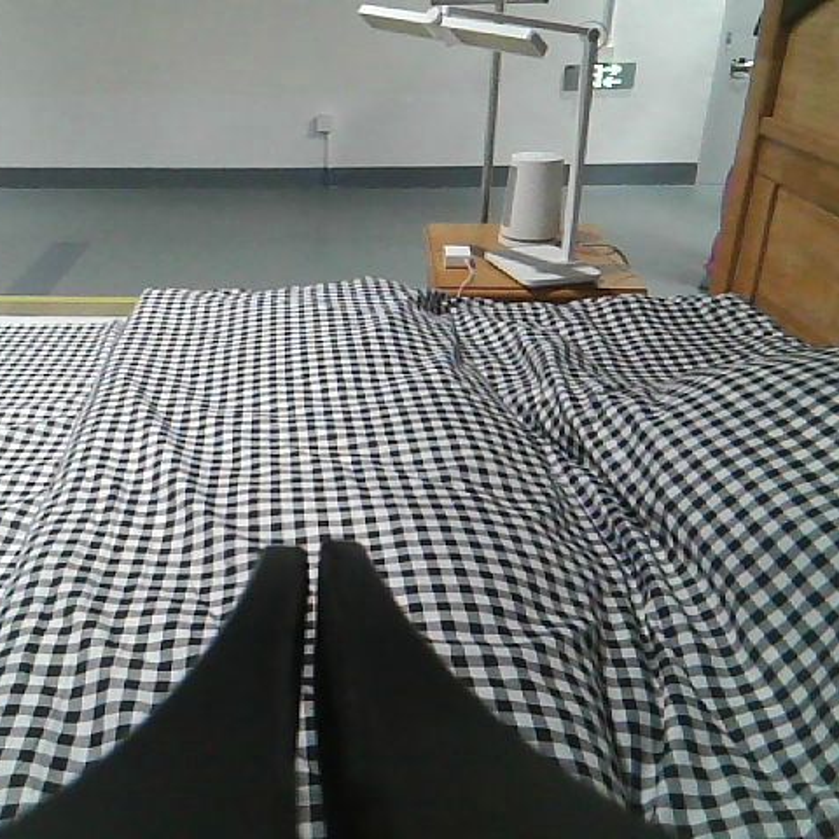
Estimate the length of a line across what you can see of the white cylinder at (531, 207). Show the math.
Physical size ≈ 18.8 cm
Opposite edges: (529, 243), (535, 152)
Size in the image = √((535 − 529)² + (243 − 152)²) = 91 px
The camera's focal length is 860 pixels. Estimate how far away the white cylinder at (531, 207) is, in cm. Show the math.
Depth = focal length × physical size ÷ size in the image = 860 × 18.8 ÷ 91 = 177.7 cm
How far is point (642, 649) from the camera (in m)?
0.699
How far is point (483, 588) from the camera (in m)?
0.685
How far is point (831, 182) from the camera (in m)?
1.178
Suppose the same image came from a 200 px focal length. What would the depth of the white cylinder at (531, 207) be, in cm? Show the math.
Depth = focal length × physical size ÷ size in the image = 200 × 18.8 ÷ 91 = 41.3 cm
